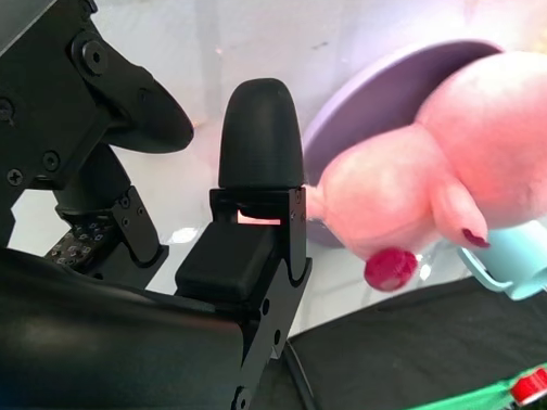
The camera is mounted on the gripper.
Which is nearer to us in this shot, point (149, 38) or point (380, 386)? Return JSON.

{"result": "point (149, 38)"}

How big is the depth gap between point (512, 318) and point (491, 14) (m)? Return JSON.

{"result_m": 0.722}

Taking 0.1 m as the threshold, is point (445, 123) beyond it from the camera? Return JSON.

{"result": true}

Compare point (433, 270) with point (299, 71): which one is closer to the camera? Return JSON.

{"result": "point (299, 71)"}

